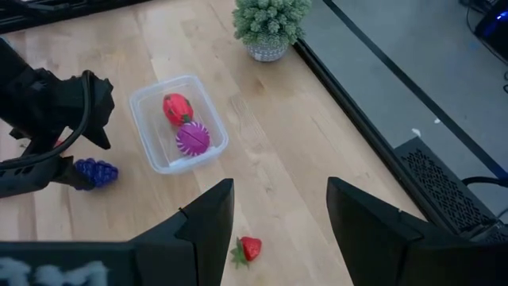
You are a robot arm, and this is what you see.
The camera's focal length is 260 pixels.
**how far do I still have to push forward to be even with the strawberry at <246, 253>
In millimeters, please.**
176 millimeters or so.

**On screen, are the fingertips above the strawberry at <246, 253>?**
Yes.

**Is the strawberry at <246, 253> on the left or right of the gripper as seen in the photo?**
Easy: left.

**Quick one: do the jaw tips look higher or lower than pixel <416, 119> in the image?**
The jaw tips are lower in the image.

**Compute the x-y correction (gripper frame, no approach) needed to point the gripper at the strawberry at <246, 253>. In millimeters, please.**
Shift 23 millimeters to the left and 201 millimeters down.

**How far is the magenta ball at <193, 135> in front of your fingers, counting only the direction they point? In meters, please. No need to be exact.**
0.28 meters along the approach axis.

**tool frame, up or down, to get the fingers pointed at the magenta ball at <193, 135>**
It's down.

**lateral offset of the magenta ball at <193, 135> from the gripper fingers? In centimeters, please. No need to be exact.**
Looks like 11 centimeters to the left.

